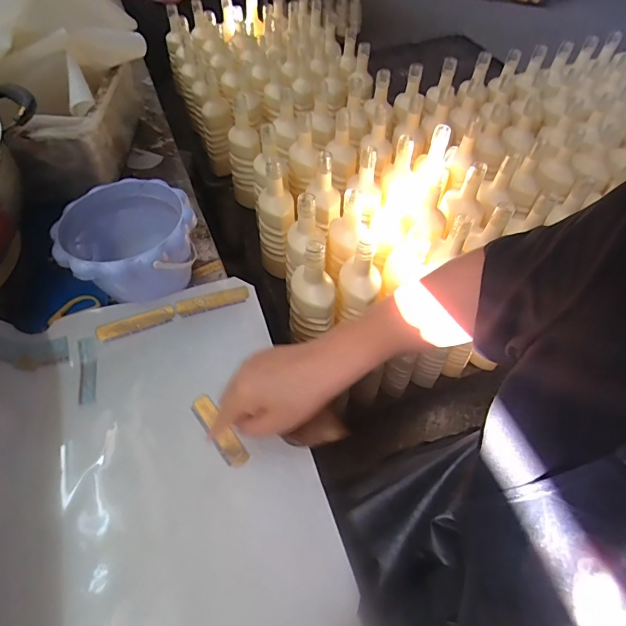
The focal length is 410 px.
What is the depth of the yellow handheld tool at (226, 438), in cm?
44.4
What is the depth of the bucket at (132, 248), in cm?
51.7
